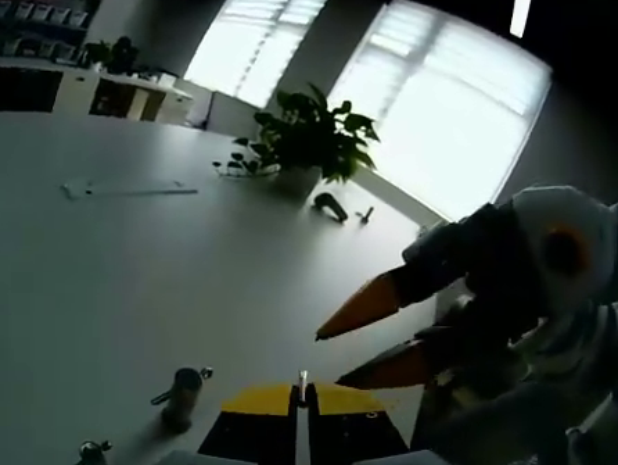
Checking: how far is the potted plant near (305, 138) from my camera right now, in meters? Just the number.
0.880
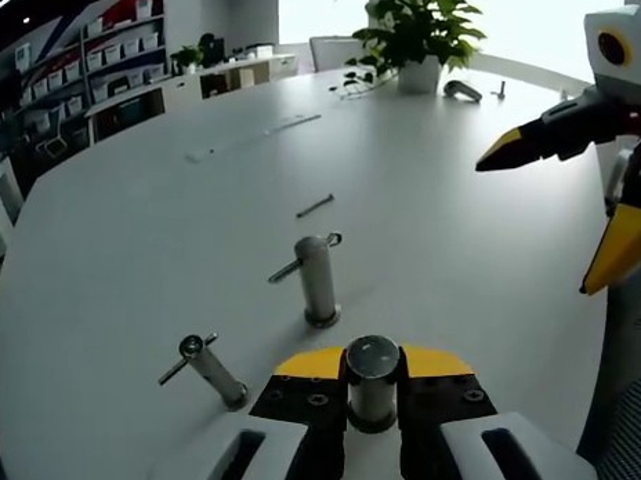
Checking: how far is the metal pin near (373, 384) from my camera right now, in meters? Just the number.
0.095
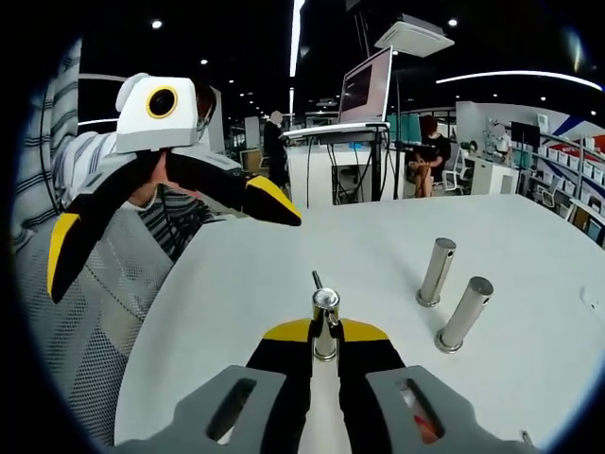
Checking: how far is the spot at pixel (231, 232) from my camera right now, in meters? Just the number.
0.333
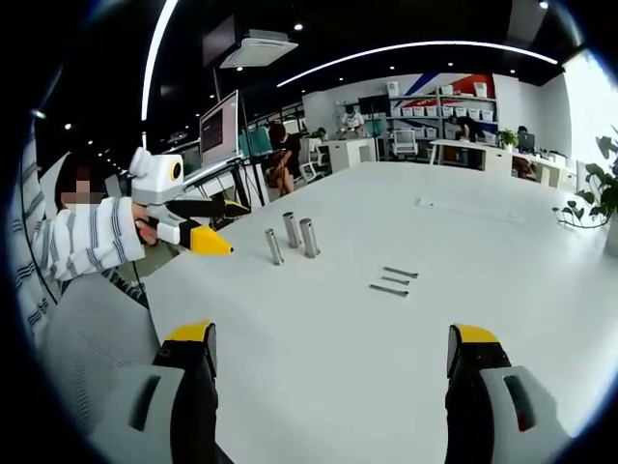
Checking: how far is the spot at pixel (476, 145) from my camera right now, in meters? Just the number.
2.106
